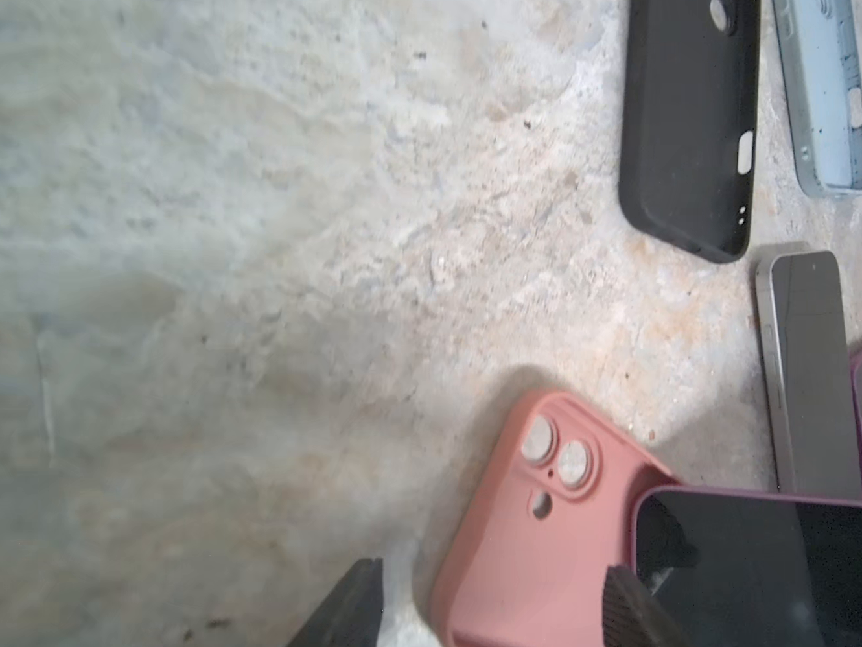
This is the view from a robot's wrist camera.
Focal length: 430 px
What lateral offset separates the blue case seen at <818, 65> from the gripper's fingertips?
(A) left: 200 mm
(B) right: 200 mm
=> (B)
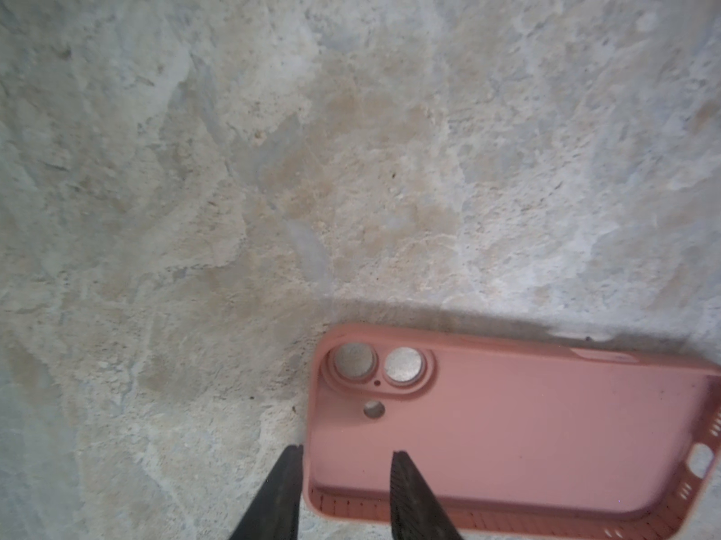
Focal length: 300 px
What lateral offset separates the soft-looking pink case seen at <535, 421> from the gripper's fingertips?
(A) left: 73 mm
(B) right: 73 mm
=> (B)
